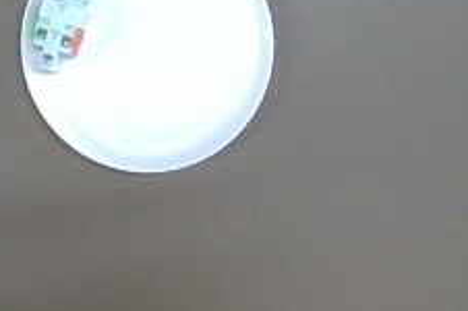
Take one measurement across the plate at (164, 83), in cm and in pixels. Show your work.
Real span ≈ 18.6 cm
Edge pixels: (21, 45), (274, 45)
Apparent span = 274 − 21 = 253 px
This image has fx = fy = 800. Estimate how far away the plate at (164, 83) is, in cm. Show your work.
Depth = focal length × real span / apparent span = 800 × 18.6 / 253 = 58.8 cm
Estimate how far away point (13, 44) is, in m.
0.604
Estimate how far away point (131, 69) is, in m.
0.605
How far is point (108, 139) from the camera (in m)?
0.609
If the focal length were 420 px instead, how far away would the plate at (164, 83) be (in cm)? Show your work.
Depth = focal length × real span / apparent span = 420 × 18.6 / 253 = 30.9 cm
